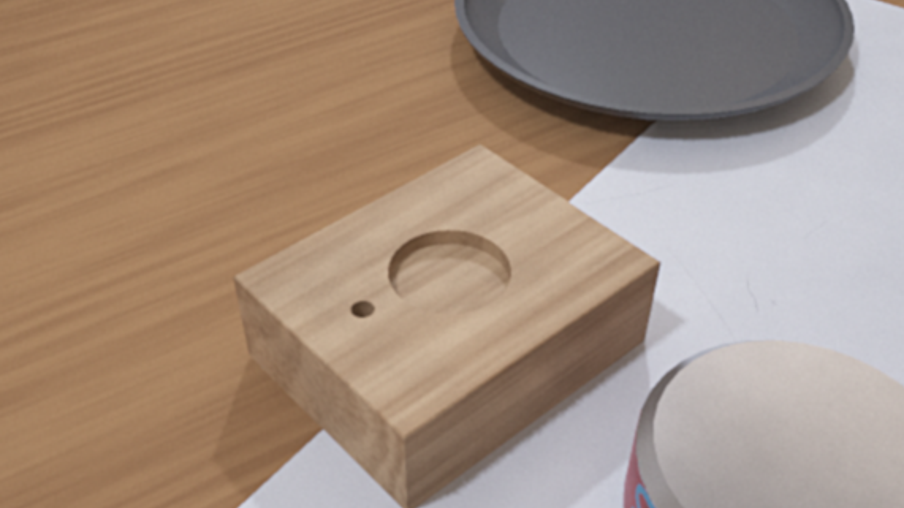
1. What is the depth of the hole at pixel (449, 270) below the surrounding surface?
6 mm
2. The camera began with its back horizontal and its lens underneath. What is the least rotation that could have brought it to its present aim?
48 degrees
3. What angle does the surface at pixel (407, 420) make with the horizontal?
1 degree
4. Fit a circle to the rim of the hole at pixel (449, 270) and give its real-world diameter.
38 mm
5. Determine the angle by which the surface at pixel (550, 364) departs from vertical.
0 degrees
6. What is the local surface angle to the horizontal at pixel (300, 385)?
90 degrees
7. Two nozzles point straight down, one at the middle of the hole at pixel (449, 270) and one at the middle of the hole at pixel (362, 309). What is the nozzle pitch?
31 mm
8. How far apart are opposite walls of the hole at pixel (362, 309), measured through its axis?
7 mm
